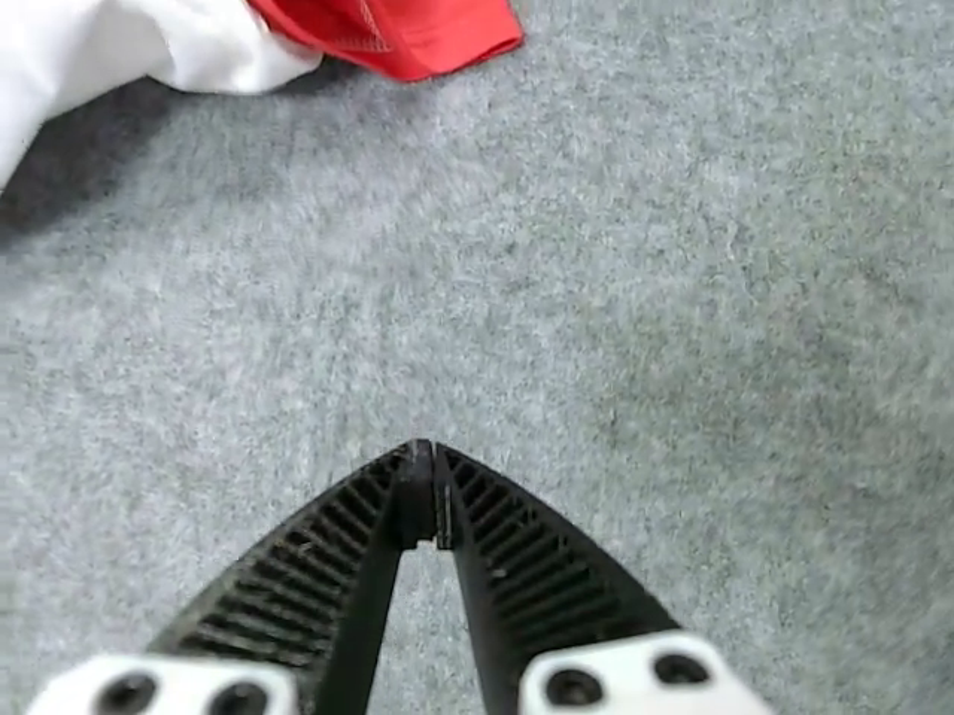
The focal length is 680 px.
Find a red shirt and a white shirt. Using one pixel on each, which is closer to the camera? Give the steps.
Red shirt: at (395, 26), depth ≈ 23.3 cm
White shirt: at (103, 45), depth ≈ 21.2 cm
Depths: 21.2 < 23.3
Answer: white shirt
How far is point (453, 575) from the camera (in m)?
0.223
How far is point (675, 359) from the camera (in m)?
0.222
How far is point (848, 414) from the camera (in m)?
0.213
